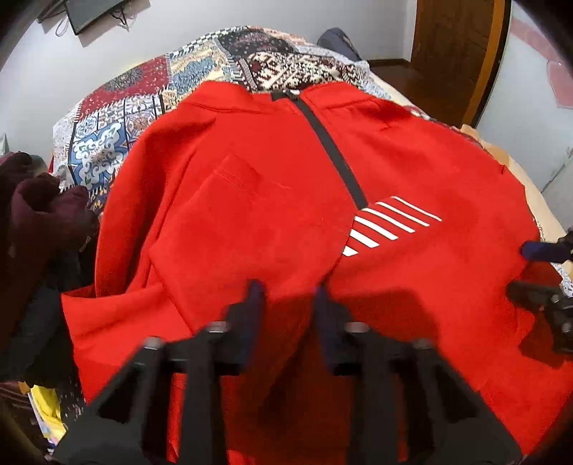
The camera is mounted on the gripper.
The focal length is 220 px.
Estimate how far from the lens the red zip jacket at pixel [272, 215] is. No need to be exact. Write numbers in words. fifteen centimetres
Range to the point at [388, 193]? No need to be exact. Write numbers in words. sixteen centimetres
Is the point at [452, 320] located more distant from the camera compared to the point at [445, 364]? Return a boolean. true
